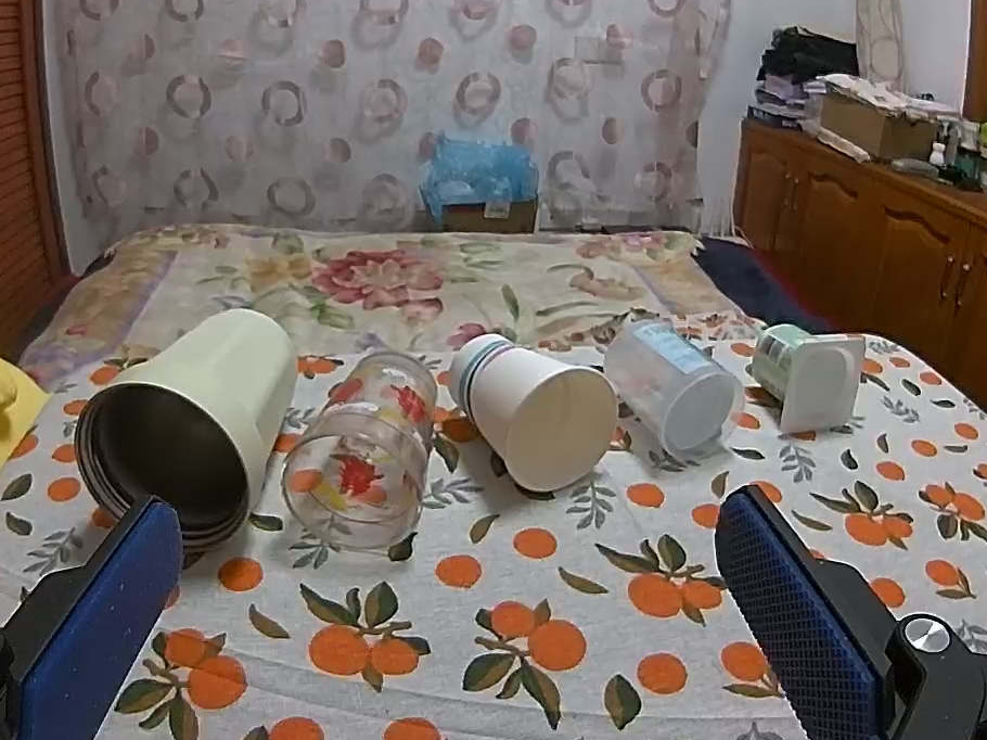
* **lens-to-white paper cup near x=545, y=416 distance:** 33 centimetres
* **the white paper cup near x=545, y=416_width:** 6 centimetres
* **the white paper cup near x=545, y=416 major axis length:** 9 centimetres
